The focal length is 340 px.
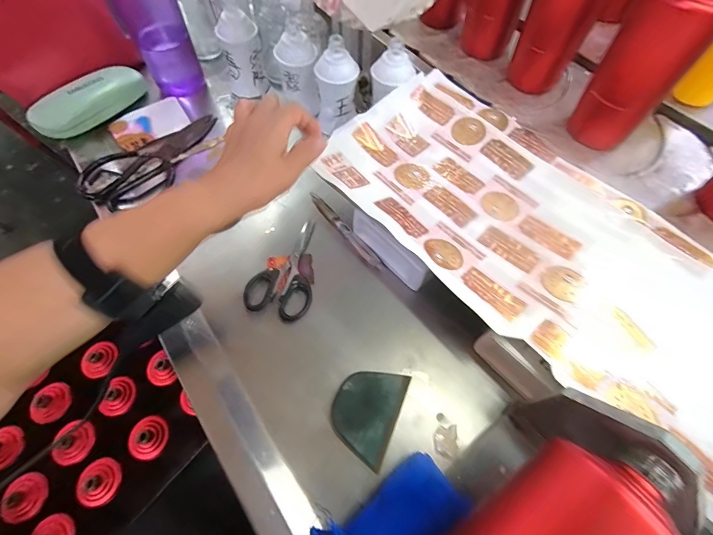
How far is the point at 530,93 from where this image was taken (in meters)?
0.502

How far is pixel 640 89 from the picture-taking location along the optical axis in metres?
0.384

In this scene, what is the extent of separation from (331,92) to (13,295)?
1.249 feet

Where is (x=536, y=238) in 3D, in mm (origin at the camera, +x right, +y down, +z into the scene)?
(185, -30, 350)

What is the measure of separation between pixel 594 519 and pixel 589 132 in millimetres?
446

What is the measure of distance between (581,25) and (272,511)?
2.050 feet

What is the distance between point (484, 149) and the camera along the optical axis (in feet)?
1.326

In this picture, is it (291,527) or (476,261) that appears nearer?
(291,527)

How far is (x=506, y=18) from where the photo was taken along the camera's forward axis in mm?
491

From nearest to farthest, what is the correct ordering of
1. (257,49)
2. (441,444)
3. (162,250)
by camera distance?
(162,250), (441,444), (257,49)

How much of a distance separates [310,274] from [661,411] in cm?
33.1

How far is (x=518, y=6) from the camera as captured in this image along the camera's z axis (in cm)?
48.1

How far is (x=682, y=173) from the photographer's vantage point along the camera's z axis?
1.404 feet

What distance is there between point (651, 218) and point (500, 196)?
152mm

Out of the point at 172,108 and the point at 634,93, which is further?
the point at 172,108

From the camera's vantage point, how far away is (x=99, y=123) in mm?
478

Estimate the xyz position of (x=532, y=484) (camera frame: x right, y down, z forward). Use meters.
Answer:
(0.105, 0.129, 0.202)

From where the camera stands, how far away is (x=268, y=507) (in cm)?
27.4

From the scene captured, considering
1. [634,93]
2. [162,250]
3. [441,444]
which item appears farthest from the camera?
[634,93]

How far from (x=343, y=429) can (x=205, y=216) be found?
0.216 meters

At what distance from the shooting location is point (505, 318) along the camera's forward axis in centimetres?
29.9

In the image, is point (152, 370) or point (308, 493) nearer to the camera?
point (308, 493)

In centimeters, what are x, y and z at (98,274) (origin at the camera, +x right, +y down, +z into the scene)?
(-18.8, 0.5, 24.7)
